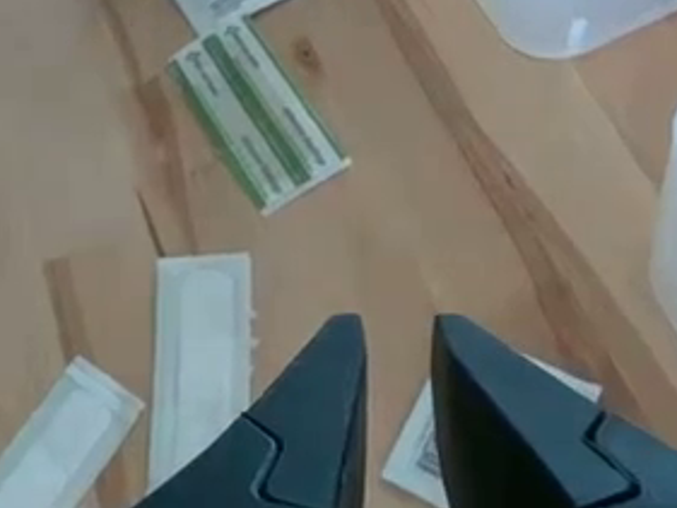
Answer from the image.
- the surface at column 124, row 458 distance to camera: 26.7 cm
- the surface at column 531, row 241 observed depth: 27.6 cm
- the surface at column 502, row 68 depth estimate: 30.5 cm
